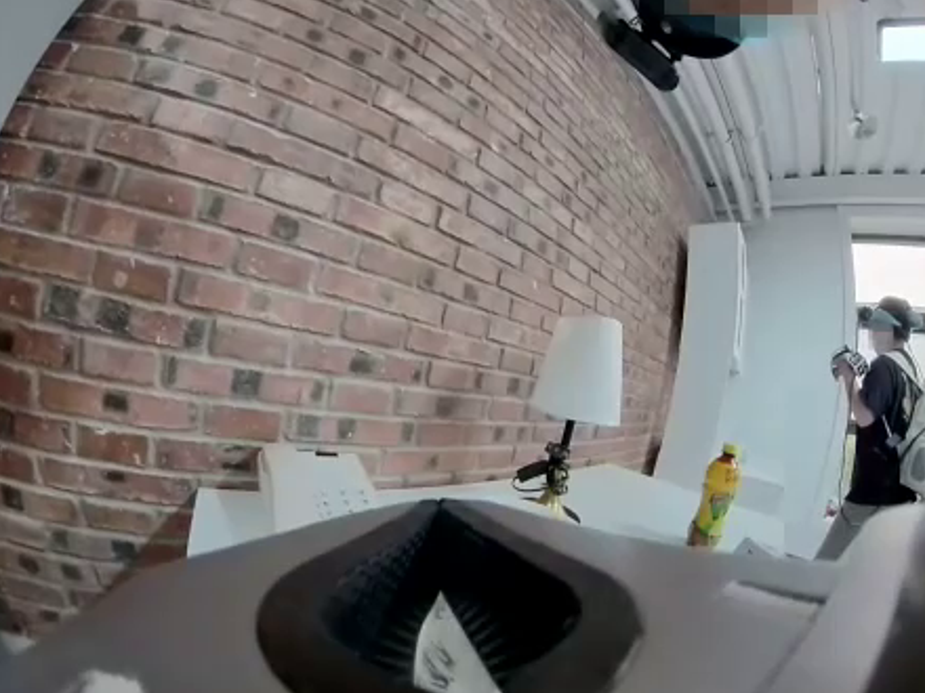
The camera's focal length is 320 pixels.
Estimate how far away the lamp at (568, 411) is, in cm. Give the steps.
True size: about 13.7 cm
Opposite edges: (530, 399), (610, 426)
Apparent size = sqrt((610 - 530)^2 + (426 - 399)^2) = 84 px
Distance from the camera = focal length * true size / apparent size = 320 * 13.7 / 84 = 52.2 cm
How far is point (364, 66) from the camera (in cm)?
45.2
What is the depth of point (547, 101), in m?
0.739
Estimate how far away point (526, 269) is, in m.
0.736
